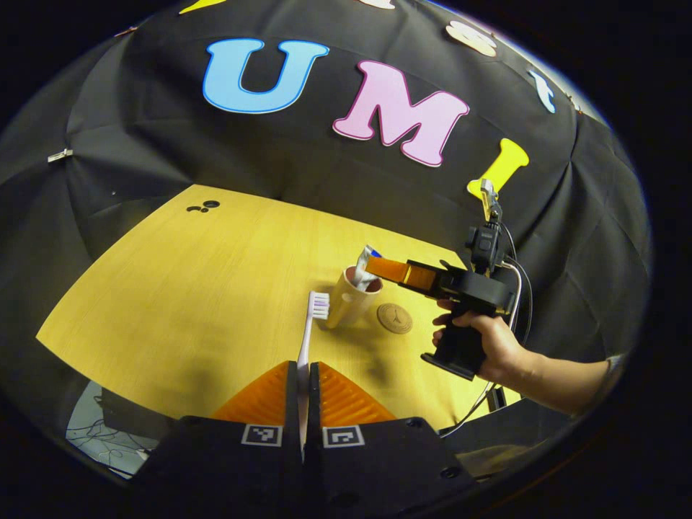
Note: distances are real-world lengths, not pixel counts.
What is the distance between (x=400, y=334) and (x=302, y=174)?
0.580 m

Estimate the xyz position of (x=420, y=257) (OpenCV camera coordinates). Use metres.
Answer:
(0.265, -0.008, 0.789)

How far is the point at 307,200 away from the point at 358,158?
0.237 m

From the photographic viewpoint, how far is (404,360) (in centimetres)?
40.7

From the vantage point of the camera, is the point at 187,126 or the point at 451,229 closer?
the point at 187,126

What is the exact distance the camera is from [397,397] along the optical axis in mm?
329

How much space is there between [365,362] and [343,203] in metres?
0.578

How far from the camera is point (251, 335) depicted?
13.23 inches

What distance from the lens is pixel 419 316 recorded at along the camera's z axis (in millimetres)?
525

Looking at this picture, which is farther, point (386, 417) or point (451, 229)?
point (451, 229)

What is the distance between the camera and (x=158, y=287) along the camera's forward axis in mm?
324

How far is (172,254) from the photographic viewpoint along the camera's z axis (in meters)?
0.399

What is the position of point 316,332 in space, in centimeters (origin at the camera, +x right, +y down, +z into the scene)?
(-4.9, 14.9, 39.3)

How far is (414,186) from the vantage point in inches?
28.33

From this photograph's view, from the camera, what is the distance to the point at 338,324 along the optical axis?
1.365 feet

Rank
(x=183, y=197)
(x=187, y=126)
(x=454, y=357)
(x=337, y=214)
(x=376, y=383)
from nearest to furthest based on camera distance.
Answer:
(x=454, y=357) → (x=376, y=383) → (x=187, y=126) → (x=183, y=197) → (x=337, y=214)

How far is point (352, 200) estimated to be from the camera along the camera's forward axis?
75.9cm

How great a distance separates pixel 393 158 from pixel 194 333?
71.5cm

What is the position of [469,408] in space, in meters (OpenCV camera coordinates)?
(0.292, 0.356, 0.349)

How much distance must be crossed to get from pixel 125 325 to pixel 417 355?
0.550 metres

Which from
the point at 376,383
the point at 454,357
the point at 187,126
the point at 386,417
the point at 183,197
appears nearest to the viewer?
the point at 386,417

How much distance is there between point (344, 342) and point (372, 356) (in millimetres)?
60

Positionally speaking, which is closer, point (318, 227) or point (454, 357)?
point (454, 357)
